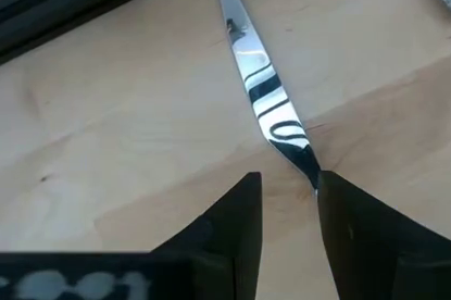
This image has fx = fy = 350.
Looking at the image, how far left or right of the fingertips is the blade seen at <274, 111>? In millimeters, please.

Left: 4 millimetres.

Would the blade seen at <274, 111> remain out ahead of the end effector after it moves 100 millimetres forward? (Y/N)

N.

